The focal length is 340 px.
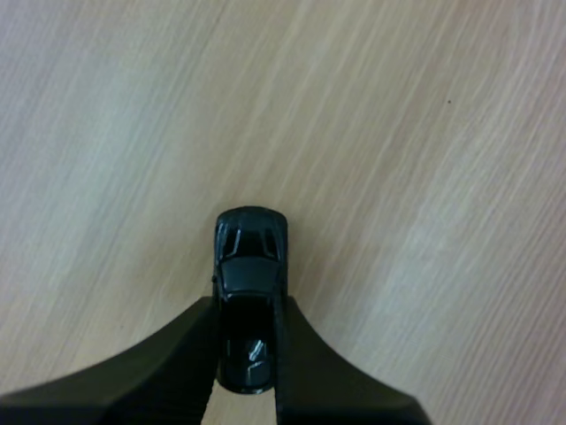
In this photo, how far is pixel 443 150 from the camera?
0.459 ft

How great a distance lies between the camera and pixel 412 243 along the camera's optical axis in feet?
0.465

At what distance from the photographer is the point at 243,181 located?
139mm

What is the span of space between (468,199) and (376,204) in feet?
0.126

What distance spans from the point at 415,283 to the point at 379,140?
0.201ft

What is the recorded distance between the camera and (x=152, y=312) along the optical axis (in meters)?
0.142

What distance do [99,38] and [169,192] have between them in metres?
0.067

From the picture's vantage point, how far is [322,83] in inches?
5.42

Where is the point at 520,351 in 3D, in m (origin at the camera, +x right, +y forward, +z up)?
(0.101, 0.145, -0.058)

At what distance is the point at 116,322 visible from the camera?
14.1cm

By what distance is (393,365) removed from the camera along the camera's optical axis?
0.145m

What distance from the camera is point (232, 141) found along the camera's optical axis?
5.44 inches

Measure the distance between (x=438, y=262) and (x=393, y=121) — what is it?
0.201 feet

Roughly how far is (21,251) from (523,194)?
0.209m

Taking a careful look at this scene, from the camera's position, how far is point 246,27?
0.136 meters

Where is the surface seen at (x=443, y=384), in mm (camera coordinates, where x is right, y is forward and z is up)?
(68, 145, -72)

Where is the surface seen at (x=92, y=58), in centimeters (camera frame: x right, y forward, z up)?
(-7.7, 13.5, 6.3)

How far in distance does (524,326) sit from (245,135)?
0.143 meters
